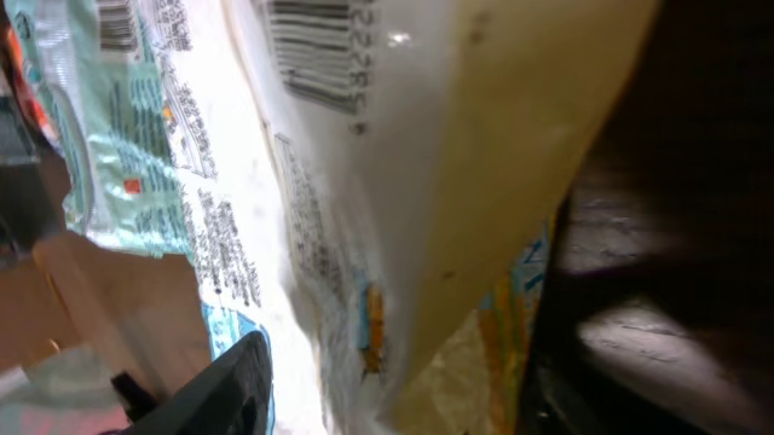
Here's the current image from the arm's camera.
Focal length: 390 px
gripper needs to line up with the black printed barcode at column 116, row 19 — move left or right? Left
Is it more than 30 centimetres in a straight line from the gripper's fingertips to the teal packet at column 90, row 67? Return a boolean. False
